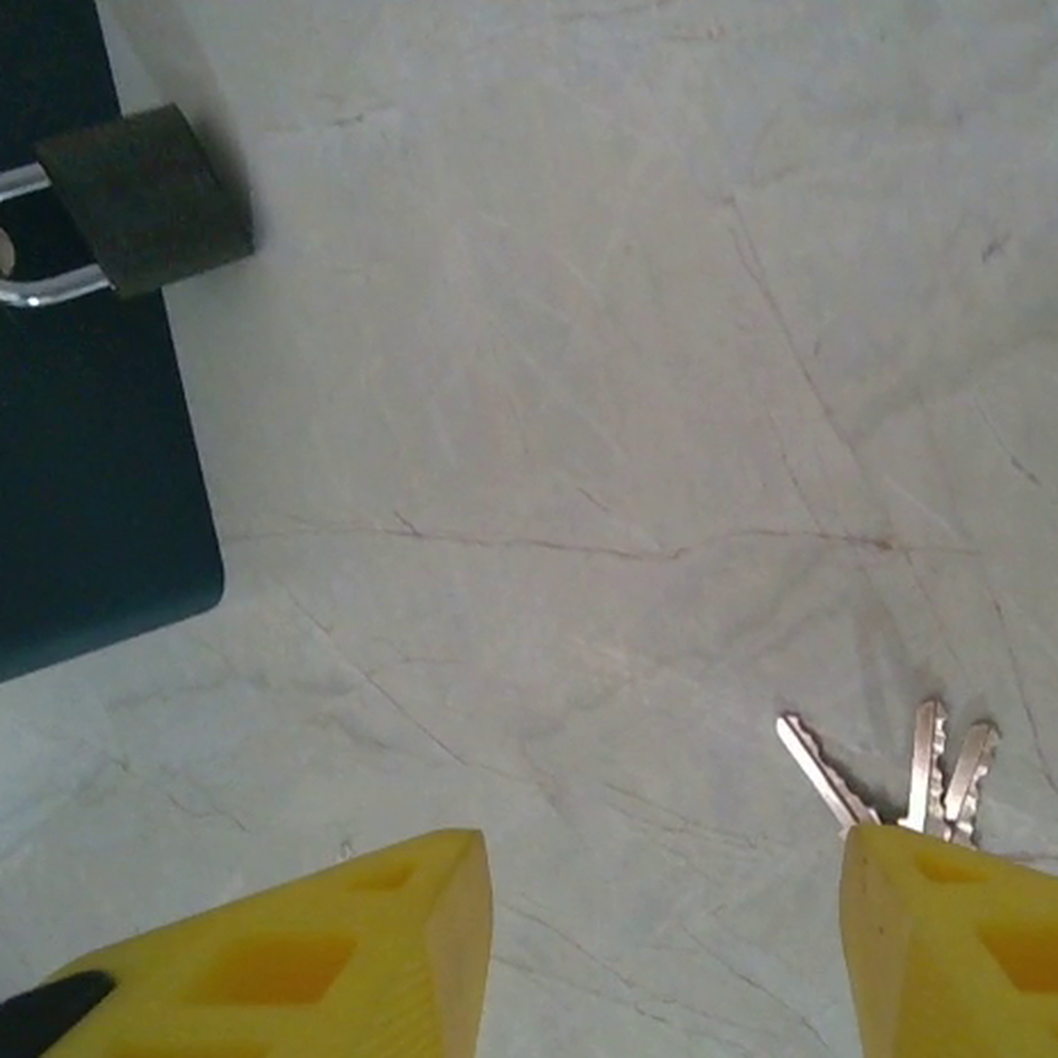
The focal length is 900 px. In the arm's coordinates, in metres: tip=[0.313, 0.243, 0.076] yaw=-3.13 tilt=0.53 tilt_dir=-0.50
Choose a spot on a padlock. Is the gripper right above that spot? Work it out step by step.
Padlock: at (135, 181)
Where the gripper would land: (833, 677)
Gap right in the image ≈ -0.131 m
Gap up in the image ≈ 0.087 m
Image right, in the arm's axes = (cos(yaw), sin(yaw)) = (cos(-3.13), sin(-3.13)) = (-1.000, -0.012)
Image up, in the arm's axes = (-sin(yaw), cos(yaw)) = (0.012, -1.000)
Move = gap right × image right + gap up × image up = -0.131 × (-1.000, -0.012) + 0.087 × (0.012, -1.000) = (0.132, -0.085) m
Target = tip + move = (0.313, 0.243) + (0.132, -0.085) = (0.445, 0.158) m
Length of the move = √(0.132² + (-0.085)²) = 0.157 m
Lined up (within 0.02 m)? 0.157 ≥ 0.02, so no
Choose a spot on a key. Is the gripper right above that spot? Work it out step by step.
Key: at (799, 739)
Where the gripper would land: (833, 677)
Gap right in the image ≈ -0.005 m
Gap up in the image ≈ -0.012 m
Image right, in the arm's axes = (cos(yaw), sin(yaw)) = (cos(-3.13), sin(-3.13)) = (-1.000, -0.012)
Image up, in the arm's axes = (-sin(yaw), cos(yaw)) = (0.012, -1.000)
Move = gap right × image right + gap up × image up = -0.005 × (-1.000, -0.012) + (-0.012) × (0.012, -1.000) = (0.005, 0.012) m
Target = tip + move = (0.313, 0.243) + (0.005, 0.012) = (0.318, 0.255) m
Length of the move = √(0.005² + 0.012²) = 0.013 m
Lined up (within 0.02 m)? 0.013 < 0.02, so yes
